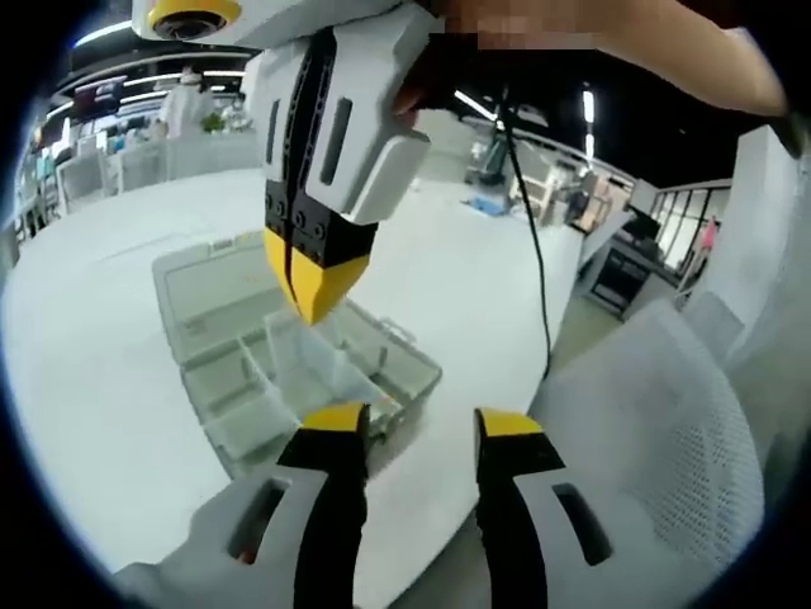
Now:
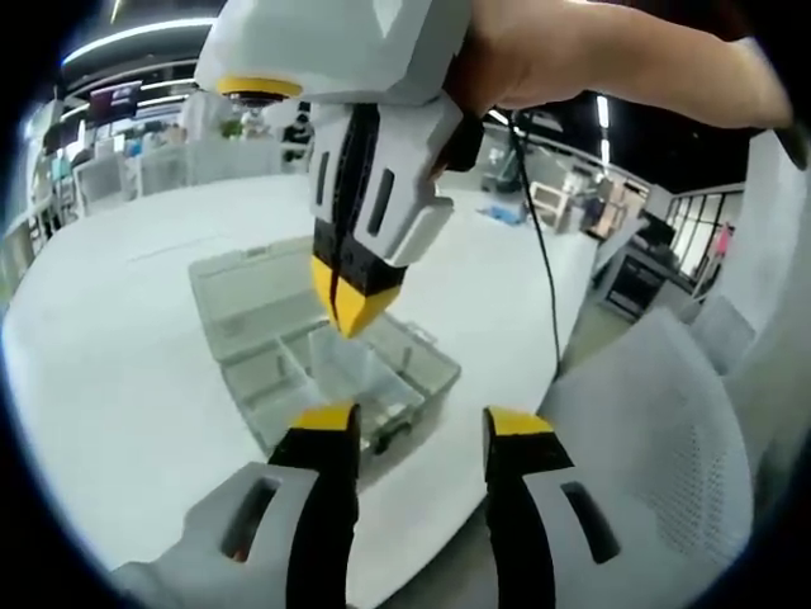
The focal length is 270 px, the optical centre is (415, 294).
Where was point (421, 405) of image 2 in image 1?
[396, 413]
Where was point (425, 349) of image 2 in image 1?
[402, 349]
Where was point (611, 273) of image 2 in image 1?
[596, 266]
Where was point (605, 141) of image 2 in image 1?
[589, 136]
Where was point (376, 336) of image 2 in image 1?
[350, 335]
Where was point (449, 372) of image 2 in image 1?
[429, 374]
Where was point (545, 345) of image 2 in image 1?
[532, 341]
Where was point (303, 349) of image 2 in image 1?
[265, 352]
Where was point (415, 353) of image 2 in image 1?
[390, 353]
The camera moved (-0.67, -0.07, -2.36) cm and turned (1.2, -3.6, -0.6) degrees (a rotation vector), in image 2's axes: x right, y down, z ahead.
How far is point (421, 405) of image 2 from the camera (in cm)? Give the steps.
Match in image 1: (396, 413)
Lens distortion: too large to triangulate
Depth ~ 17.8 cm
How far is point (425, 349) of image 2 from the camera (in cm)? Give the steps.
Match in image 1: (402, 349)
Lens distortion: small
Corrected for the turn = (402, 349) rotated by (-1.2, 3.6, 0.6) degrees = (418, 355)
Disparity in x = 418 - 425 = -7 px, too small to triangulate
Depth ~ 23.7 cm
